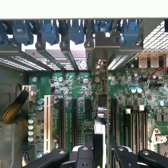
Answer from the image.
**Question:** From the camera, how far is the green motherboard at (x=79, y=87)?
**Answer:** 0.222 meters

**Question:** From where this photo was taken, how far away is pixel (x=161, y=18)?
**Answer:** 0.072 meters

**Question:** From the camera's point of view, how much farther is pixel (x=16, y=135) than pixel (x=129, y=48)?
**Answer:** 0.086 meters

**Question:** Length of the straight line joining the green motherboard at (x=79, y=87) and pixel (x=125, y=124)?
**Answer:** 0.092 meters

